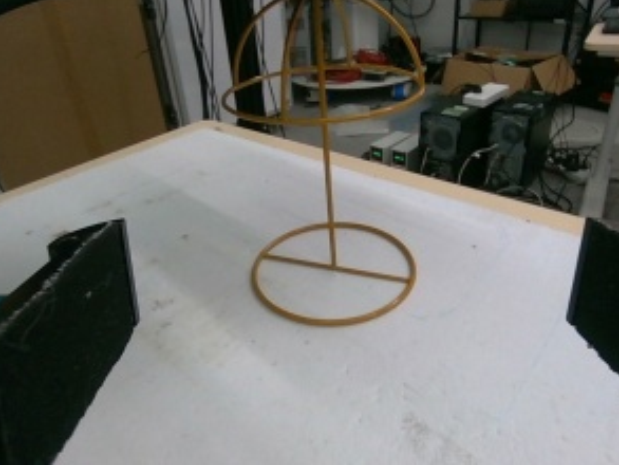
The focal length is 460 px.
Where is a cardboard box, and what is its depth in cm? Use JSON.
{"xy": [520, 68], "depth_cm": 234.1}
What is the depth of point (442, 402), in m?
0.304
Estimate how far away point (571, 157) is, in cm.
188.7
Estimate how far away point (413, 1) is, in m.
3.304
